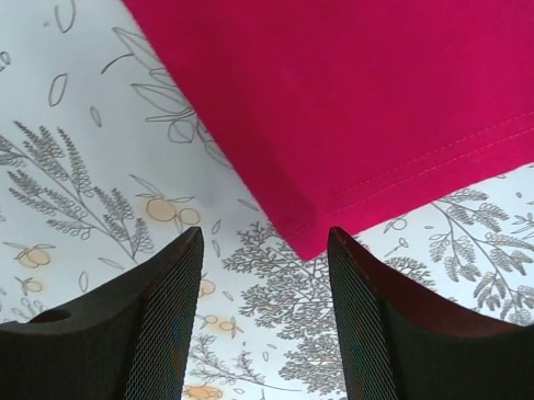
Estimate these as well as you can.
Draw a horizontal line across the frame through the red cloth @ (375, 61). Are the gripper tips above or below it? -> Below.
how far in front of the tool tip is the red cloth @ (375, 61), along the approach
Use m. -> 0.029 meters.
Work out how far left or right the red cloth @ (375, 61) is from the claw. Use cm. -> 3.4 centimeters right.
